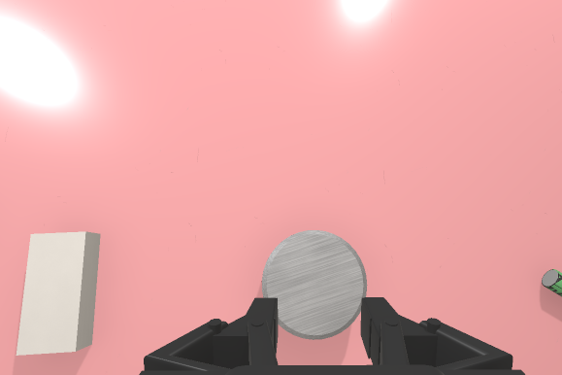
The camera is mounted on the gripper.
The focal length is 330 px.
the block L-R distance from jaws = 19.8 cm left
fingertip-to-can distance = 11.9 cm
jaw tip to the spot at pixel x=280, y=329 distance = 15.9 cm
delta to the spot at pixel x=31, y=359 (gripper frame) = 22.8 cm left; 10.4 cm down; 11.5 cm forward
